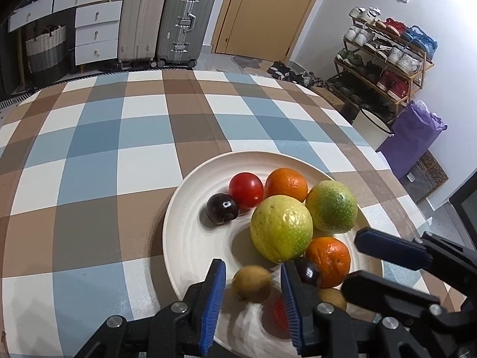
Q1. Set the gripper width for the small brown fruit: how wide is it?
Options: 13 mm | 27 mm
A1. 27 mm

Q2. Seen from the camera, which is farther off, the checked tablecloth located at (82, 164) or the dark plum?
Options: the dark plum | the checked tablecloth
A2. the checked tablecloth

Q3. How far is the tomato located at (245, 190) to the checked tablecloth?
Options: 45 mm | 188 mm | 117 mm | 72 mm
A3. 188 mm

